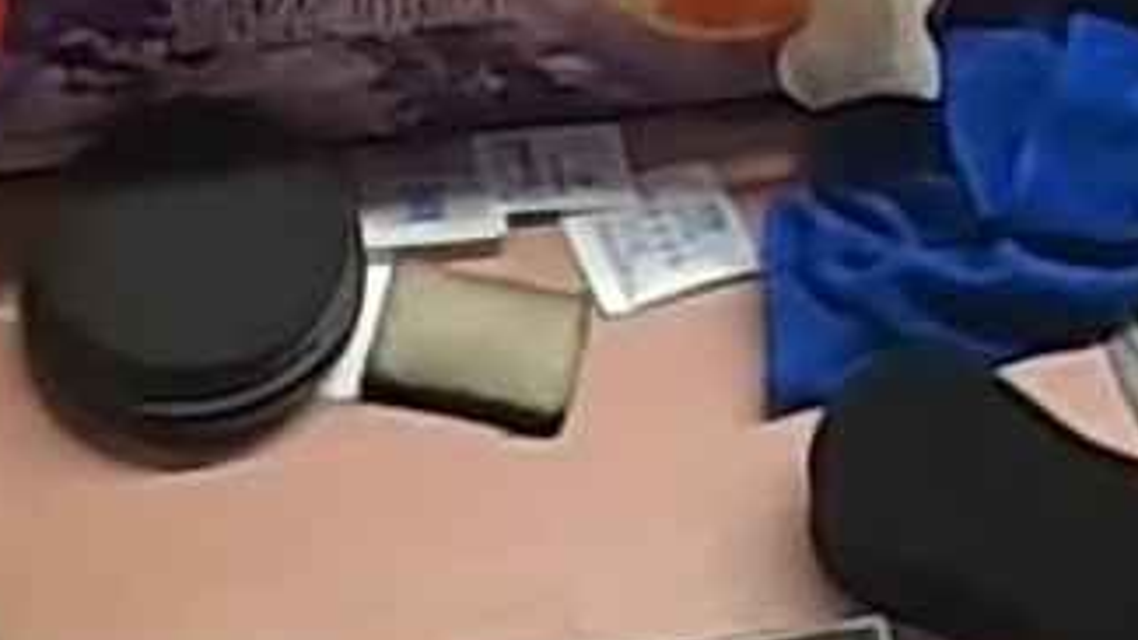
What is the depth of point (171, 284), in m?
0.68
